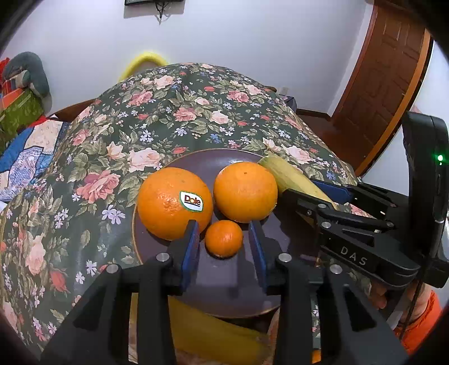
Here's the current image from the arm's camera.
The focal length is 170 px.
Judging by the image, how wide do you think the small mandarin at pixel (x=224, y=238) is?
About 3 centimetres.
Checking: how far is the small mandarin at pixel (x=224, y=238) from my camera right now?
Estimated at 14 centimetres.
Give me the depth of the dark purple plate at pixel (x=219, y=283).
Roughly 13 centimetres.
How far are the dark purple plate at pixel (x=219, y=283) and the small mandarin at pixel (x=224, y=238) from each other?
Somewhere around 4 centimetres.
